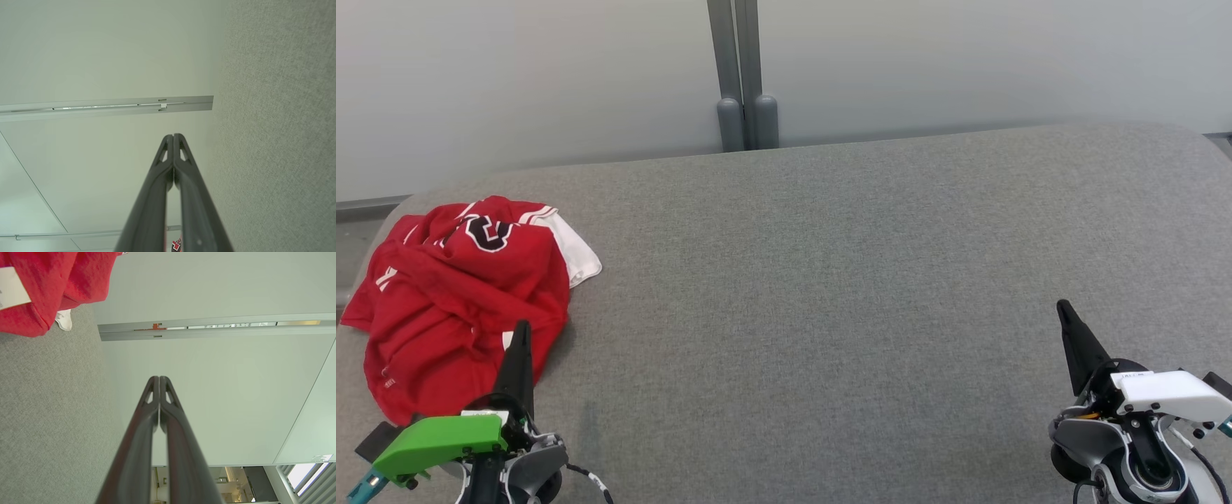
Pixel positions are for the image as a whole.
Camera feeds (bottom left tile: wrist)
[INFO] depth reading for the surface at column 277, row 400: 90.9 cm
[INFO] depth reading for the surface at column 137, row 328: 68.0 cm
[INFO] depth reading for the surface at column 108, row 428: 40.3 cm
[INFO] depth reading for the surface at column 225, row 320: 67.2 cm
[INFO] depth reading for the surface at column 117, row 275: 56.9 cm
